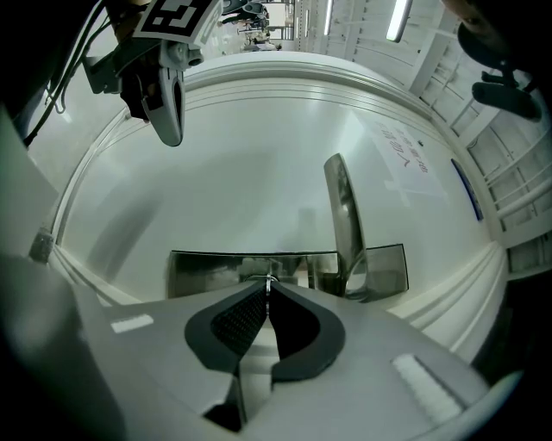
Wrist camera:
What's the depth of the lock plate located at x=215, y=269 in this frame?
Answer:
144 millimeters
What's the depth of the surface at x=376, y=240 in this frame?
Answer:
156 millimeters
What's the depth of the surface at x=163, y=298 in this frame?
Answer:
126 millimeters
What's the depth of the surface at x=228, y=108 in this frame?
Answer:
288 millimeters
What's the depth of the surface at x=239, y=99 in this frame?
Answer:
310 millimeters
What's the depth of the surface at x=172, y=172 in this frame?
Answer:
205 millimeters
